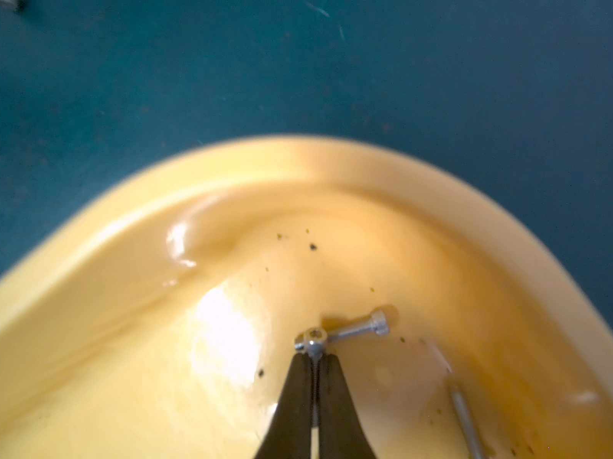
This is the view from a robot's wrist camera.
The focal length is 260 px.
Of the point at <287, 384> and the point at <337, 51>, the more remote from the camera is the point at <337, 51>.
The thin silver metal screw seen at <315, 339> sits 0.095 m from the camera.
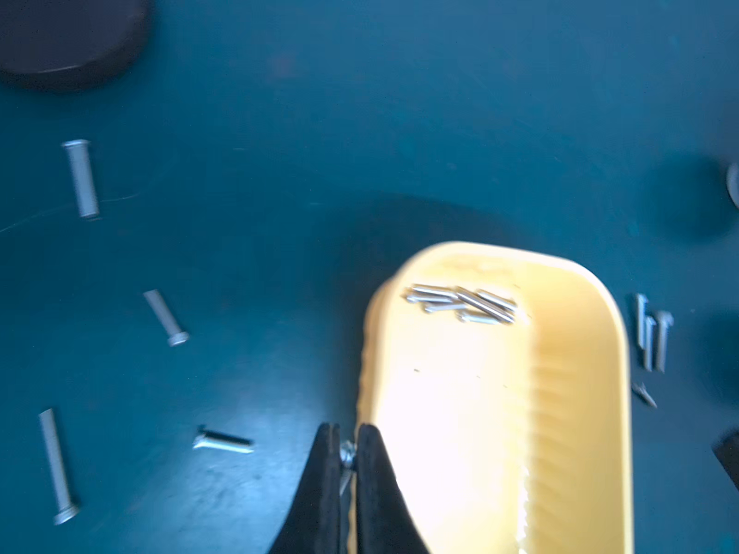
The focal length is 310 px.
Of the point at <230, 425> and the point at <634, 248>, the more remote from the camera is the point at <634, 248>.
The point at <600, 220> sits 0.290 m from the camera.
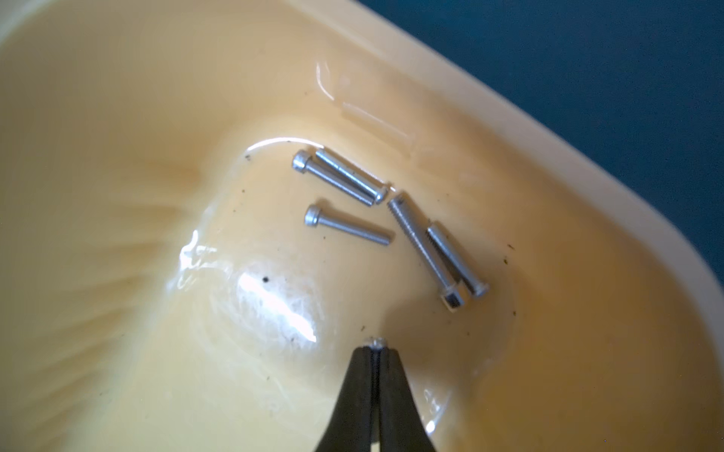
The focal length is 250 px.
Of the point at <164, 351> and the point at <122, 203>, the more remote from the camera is the point at <164, 351>.
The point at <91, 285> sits 0.085 m from the camera.
